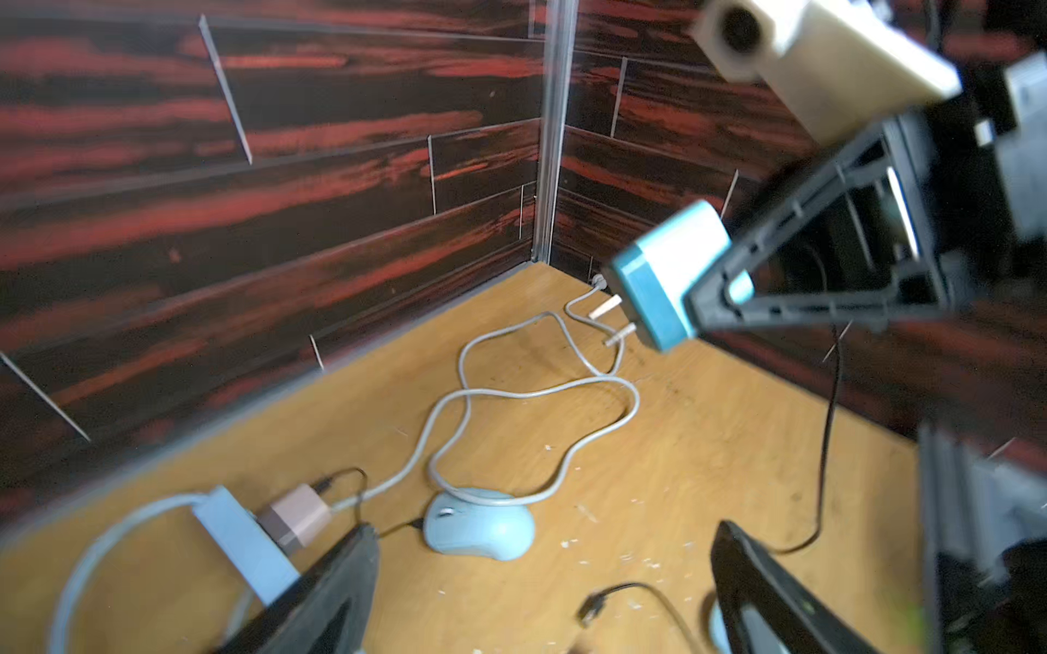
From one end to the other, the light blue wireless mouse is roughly 11.2 centimeters.
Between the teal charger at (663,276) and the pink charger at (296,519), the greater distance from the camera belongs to the pink charger.
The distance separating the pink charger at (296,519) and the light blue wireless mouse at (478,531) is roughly 16.4 centimeters.
